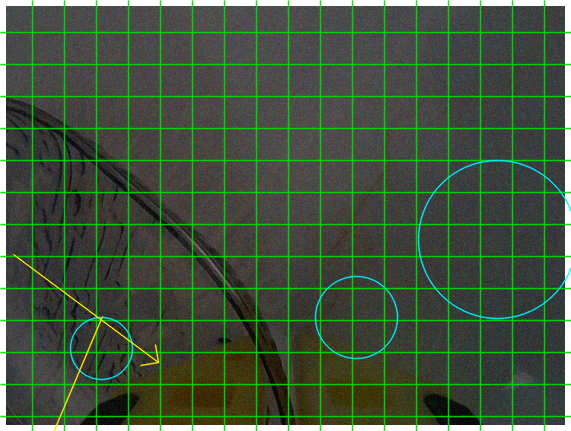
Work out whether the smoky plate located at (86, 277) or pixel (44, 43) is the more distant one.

Looks like the smoky plate located at (86, 277).

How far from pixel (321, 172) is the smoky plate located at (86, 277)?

Somewhere around 9.6 cm.

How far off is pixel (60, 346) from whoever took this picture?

About 15.6 cm from the camera.

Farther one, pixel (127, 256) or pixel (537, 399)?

I think pixel (127, 256).

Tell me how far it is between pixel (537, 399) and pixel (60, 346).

Just about 16.6 cm.

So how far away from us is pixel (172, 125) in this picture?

Looks like 9.2 cm.

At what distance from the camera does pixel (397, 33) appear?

6.4 cm, roughly.

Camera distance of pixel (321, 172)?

The depth is 7.8 cm.

